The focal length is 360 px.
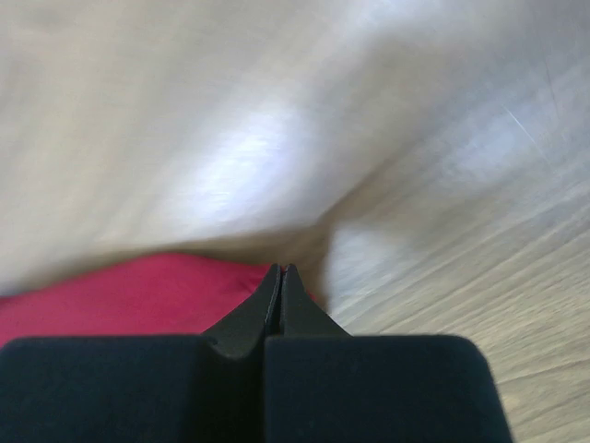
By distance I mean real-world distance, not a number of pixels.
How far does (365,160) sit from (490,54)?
57 mm

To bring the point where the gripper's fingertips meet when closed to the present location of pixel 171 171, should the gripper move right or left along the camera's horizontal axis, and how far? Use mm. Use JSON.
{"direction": "left", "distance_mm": 56}

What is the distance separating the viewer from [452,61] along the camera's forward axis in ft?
0.420

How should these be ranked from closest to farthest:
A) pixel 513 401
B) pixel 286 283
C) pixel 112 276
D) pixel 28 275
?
pixel 286 283 < pixel 513 401 < pixel 112 276 < pixel 28 275

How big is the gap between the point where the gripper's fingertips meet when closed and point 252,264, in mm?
42

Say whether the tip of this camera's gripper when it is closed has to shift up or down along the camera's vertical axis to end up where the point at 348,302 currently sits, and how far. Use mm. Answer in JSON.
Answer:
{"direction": "down", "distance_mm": 20}

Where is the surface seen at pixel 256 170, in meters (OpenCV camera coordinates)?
(-0.019, -0.024, 0.165)

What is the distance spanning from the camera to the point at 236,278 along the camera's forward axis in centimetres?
18.6

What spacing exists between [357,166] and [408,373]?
12.7cm

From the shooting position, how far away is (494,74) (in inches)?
4.97

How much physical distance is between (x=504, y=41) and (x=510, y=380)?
0.506 ft

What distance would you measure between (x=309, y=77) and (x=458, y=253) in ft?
0.319

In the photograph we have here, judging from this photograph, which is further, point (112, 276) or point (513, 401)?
point (112, 276)

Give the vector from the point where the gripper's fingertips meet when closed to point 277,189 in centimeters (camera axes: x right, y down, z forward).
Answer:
(-0.3, -3.5, 1.7)

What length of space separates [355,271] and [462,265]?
48 millimetres

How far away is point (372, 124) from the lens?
0.144 metres

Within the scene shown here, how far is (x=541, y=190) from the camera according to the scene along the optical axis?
0.453 ft

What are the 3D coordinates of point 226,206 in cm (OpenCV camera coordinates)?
(-3.5, -0.8, 17.7)

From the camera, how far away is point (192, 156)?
0.170 meters

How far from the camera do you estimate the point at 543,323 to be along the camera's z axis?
0.526ft

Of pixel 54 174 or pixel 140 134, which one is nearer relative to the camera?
pixel 140 134

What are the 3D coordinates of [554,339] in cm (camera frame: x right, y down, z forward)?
(11.6, 5.2, 16.2)

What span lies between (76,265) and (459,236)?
0.218m

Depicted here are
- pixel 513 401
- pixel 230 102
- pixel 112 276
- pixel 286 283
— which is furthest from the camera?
pixel 112 276

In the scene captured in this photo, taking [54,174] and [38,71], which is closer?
[38,71]

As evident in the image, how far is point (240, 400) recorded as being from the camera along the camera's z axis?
0.174 feet

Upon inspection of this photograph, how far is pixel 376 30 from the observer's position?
0.427 ft
